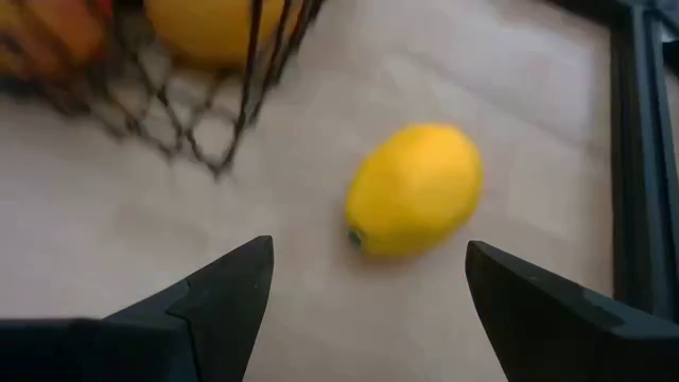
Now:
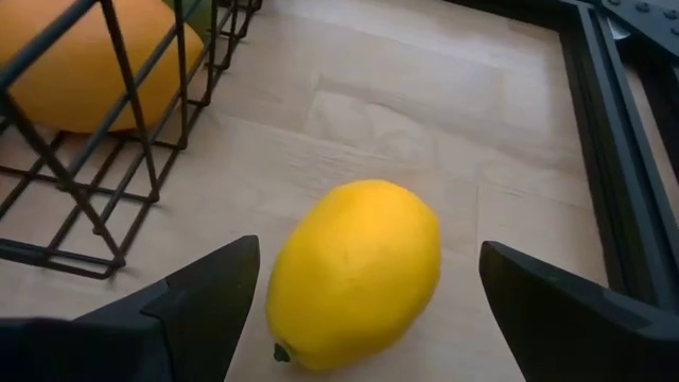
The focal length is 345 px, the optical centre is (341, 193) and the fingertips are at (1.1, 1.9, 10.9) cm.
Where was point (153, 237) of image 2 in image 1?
[249, 153]
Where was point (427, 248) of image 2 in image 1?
[474, 179]
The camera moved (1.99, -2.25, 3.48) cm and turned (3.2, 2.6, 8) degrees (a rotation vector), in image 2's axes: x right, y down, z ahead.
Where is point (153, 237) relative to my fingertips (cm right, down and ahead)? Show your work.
In image 1: (249, 153)
Lens distortion: small
Without the rotation = (249, 153) rotated by (-3.2, -2.6, -8) degrees = (229, 186)
Parallax in x = 229 - 153 = 76 px
Pixels from centre = 229 - 341 = -112 px
Depth = (focal length · move right - pixels from centre · move ahead) / parallax = (345 · 1.99 - (-112) · 3.48) / 76 = (686.55 - (-389.76)) / 76 = 1076.31 / 76 = 14.2 cm
Right of the camera = (x - centre x) · depth / focal length = (153 - 341) · 14.2 / 345 = -7.7 cm
Down from the camera = (y - centre y) · depth / focal length = (237 - 193) · 14.2 / 345 = 1.8 cm
Offset = (right, down, depth) - fingertips = (-7.7, 1.8, 14.2) - (1.1, 1.9, 10.9) = (-8.8, -0.1, 3.3) cm
Between the fingers? no
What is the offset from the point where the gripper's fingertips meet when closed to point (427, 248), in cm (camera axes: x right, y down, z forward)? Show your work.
In image 1: (474, 179)
Lens distortion: small
Without the rotation = (474, 179) rotated by (-3.2, -2.6, -8) degrees = (454, 181)
Parallax in y = 181 - 248 = -67 px
Pixels from centre = 181 - 193 = -12 px
Depth = (focal length · move down - pixels from centre · move ahead) / parallax = (345 · (-2.25) - (-12) · 3.48) / (-67) = (-776.25 - (-41.76)) / (-67) = -734.49 / (-67) = 11.0 cm
Right of the camera = (x - centre x) · depth / focal length = (427 - 341) · 11.0 / 345 = 2.7 cm
Down from the camera = (y - centre y) · depth / focal length = (248 - 193) · 11.0 / 345 = 1.8 cm
Offset = (right, down, depth) - fingertips = (2.7, 1.8, 11.0) - (1.1, 1.9, 10.9) = (1.6, -0.1, 0.1) cm
Between the fingers? yes
